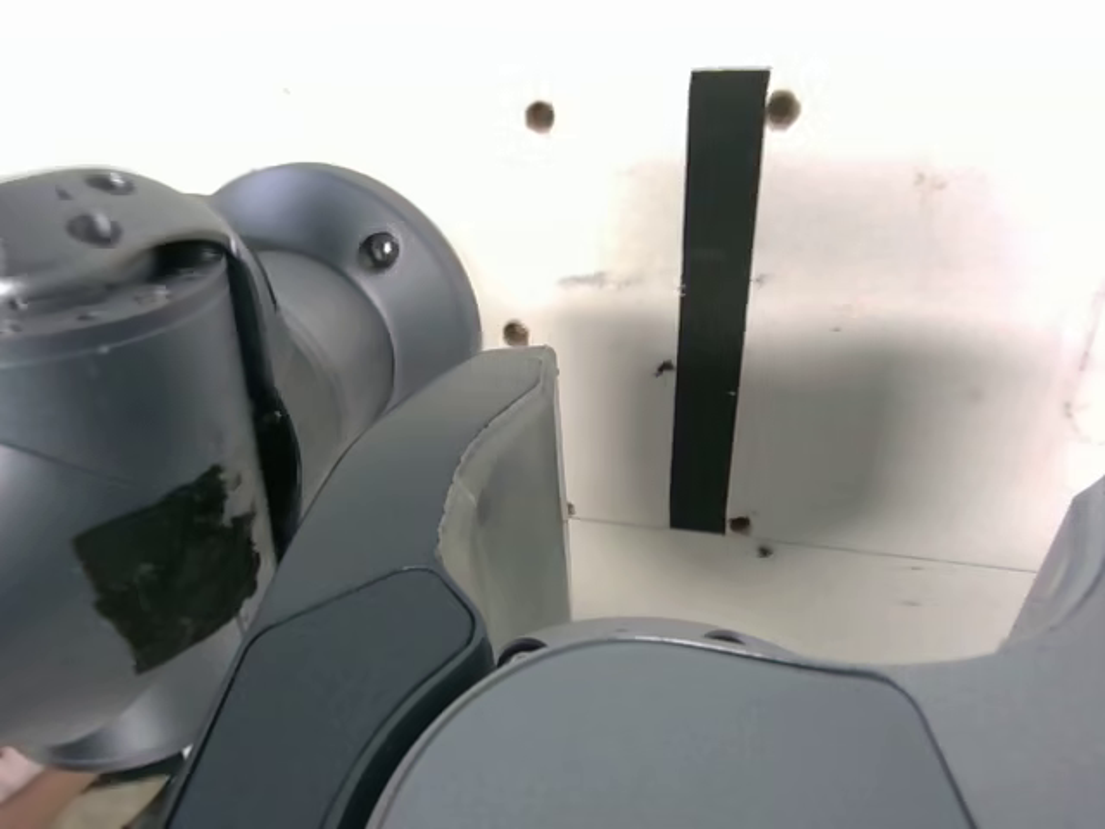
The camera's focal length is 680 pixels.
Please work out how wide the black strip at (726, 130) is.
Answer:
1.9 cm.
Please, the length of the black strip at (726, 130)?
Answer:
14.7 cm.
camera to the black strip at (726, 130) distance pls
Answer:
17.8 cm.
